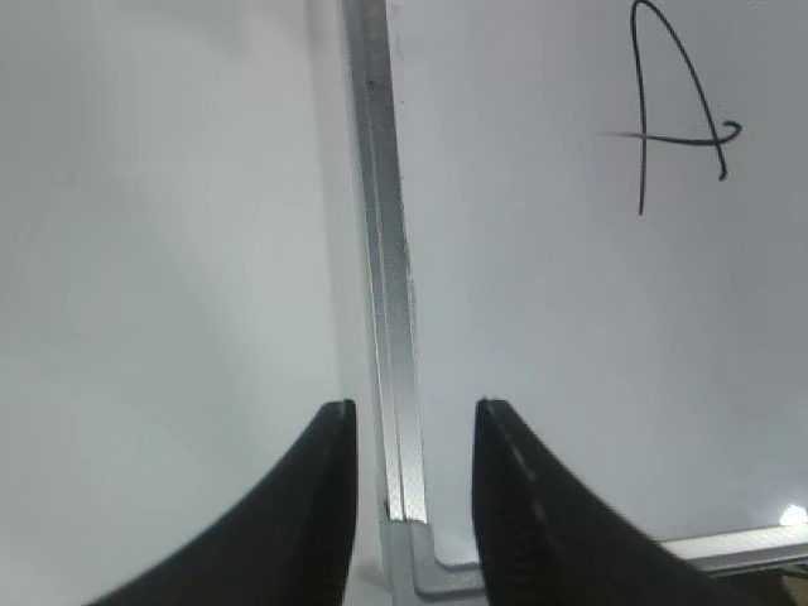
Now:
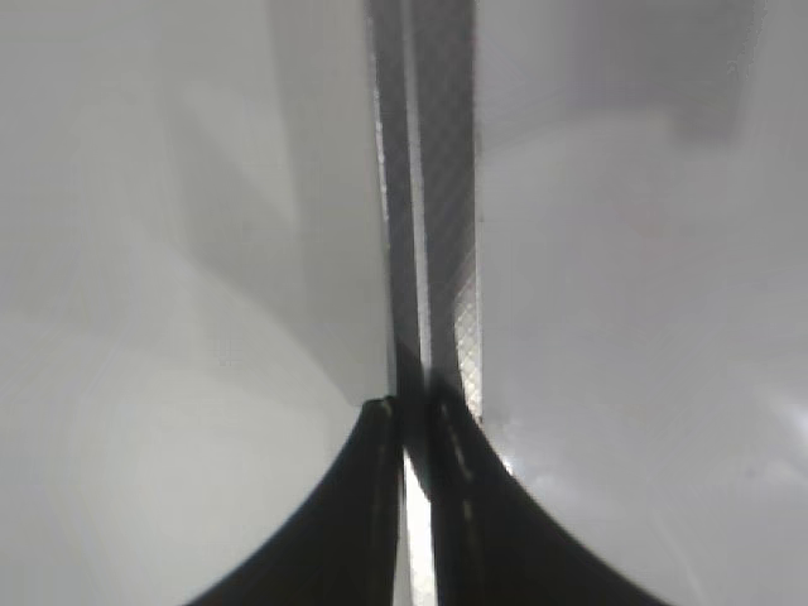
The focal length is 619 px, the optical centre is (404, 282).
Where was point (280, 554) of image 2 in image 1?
on the gripper
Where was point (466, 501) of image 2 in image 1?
on the gripper
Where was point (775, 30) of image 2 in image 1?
out of view
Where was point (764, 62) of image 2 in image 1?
out of view
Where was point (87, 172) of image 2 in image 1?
out of view
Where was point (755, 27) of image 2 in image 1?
out of view
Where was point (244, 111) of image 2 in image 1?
out of view
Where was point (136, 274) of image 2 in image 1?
out of view
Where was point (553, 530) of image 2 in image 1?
on the gripper
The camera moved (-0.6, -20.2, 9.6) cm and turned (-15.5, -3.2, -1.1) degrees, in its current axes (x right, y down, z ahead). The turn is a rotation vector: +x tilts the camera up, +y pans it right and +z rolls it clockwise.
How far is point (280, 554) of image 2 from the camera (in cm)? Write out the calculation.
In image 1: it moves with the camera, so can't triangulate
Depth by eye ≈ 7.0 cm
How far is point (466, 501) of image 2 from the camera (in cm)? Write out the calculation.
In image 1: it moves with the camera, so can't triangulate
Depth by eye ≈ 8.2 cm
